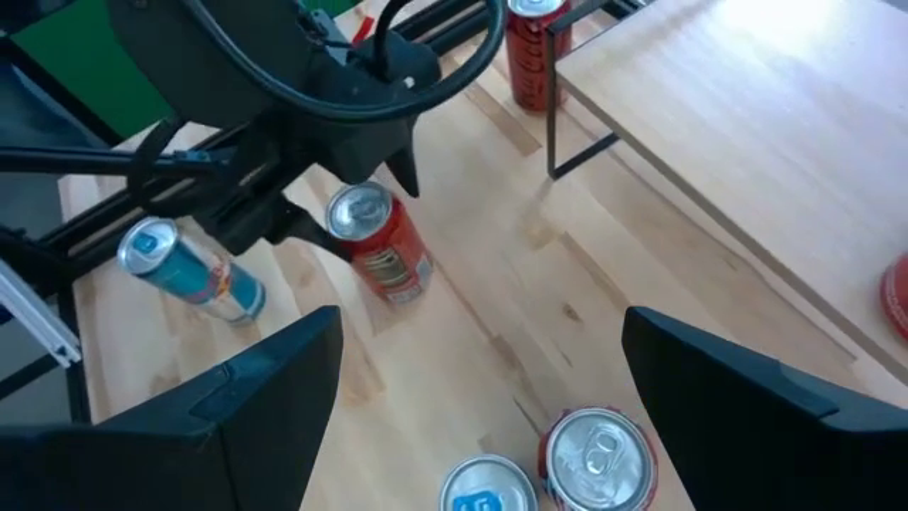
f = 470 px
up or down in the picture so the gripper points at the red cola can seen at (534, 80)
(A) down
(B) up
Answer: B
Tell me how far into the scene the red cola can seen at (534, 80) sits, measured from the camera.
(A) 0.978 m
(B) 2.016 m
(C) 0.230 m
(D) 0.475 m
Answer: D
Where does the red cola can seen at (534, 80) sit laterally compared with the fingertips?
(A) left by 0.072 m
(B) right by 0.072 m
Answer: B
